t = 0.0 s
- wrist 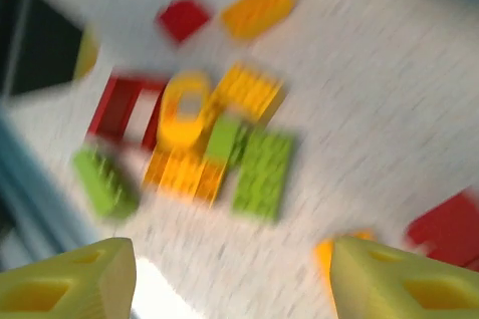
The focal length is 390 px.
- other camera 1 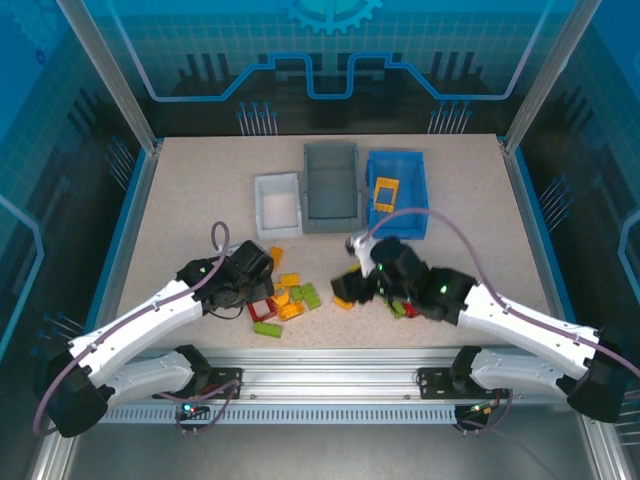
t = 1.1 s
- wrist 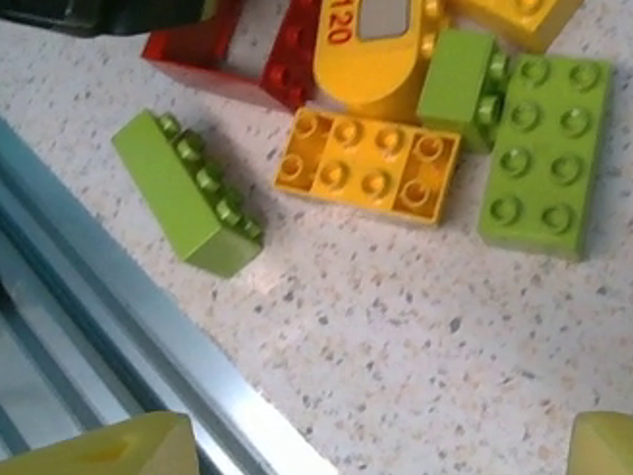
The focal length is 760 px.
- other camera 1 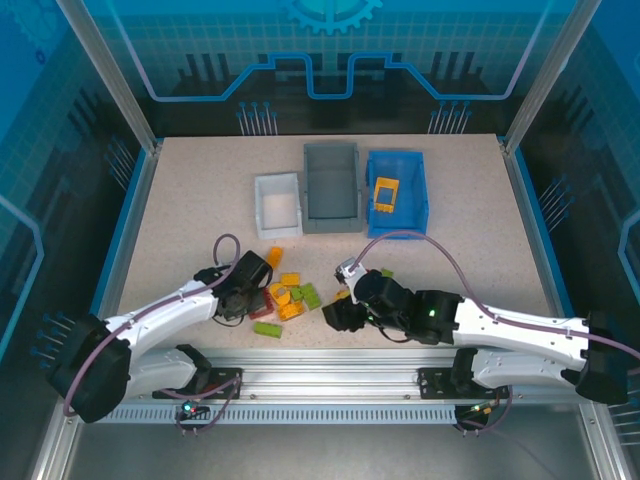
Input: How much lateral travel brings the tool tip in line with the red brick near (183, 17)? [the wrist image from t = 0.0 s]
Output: For the red brick near (183, 17): 0.043 metres to the left.
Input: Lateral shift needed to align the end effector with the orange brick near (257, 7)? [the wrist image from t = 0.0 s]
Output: 0.024 metres to the right.
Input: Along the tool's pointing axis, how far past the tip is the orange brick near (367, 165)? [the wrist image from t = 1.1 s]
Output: Looks like 0.166 metres.
